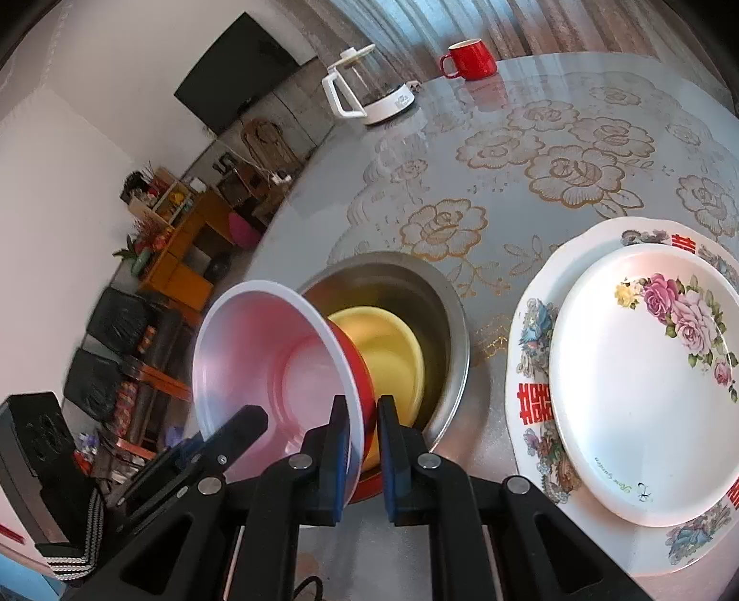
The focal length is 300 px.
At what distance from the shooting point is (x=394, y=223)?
1.039 ft

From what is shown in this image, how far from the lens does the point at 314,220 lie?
1.408ft

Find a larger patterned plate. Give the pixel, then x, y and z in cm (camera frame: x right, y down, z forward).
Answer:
(530, 365), at (8.0, 3.0, 12.7)

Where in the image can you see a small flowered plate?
[654, 374]

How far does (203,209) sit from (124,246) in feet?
3.11

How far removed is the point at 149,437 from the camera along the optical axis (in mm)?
1942

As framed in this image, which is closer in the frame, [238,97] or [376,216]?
[376,216]

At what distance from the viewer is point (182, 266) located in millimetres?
2316

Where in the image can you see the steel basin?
(444,297)

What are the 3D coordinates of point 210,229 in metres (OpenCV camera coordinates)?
(-1.619, -0.753, 2.639)

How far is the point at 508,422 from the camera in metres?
0.11

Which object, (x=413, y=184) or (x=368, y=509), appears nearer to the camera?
(x=368, y=509)

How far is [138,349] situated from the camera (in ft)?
6.48

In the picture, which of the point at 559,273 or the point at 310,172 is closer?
the point at 559,273

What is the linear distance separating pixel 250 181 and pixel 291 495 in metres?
2.65

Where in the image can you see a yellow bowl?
(391,350)

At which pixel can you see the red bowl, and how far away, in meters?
(272, 355), 0.157 meters

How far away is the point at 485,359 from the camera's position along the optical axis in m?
0.18

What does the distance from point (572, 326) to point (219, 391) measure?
19.3 cm

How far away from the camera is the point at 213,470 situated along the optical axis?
110 millimetres

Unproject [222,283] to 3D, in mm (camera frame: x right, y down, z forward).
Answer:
(-1468, -187, 2676)

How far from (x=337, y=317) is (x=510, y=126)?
34.3 centimetres
